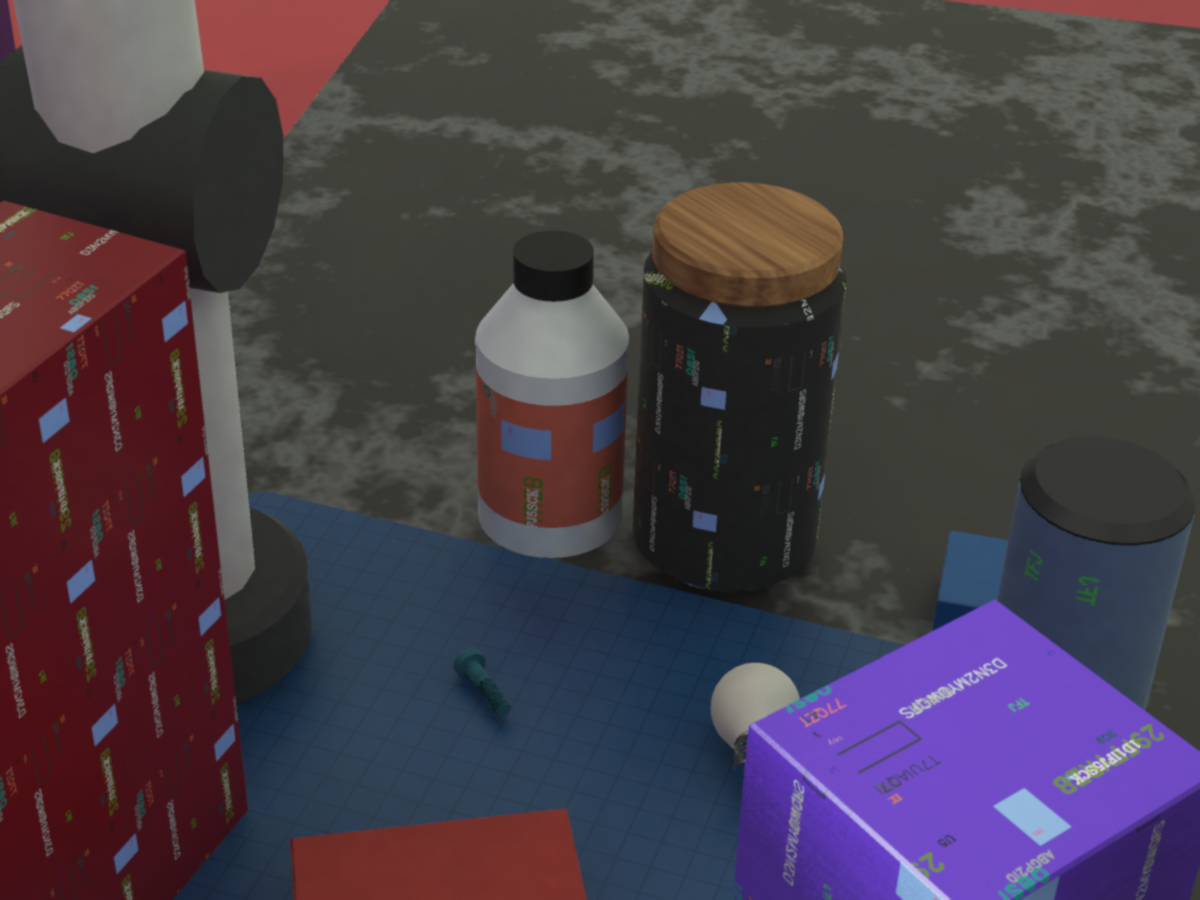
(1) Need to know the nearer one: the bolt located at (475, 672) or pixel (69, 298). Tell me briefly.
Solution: Pixel (69, 298), it seems.
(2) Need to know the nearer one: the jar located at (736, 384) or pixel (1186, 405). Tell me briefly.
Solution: The jar located at (736, 384), it seems.
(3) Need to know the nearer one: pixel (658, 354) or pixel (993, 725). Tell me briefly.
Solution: Pixel (993, 725), it seems.
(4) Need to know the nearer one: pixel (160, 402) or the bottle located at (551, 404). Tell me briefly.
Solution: Pixel (160, 402), it seems.
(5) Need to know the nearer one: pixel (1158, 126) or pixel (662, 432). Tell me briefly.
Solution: Pixel (662, 432), it seems.
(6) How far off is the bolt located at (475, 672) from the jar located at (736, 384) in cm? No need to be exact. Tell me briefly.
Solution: About 14 cm, straight-line.
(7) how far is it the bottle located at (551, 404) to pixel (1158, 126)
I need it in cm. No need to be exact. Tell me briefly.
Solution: Looks like 52 cm.
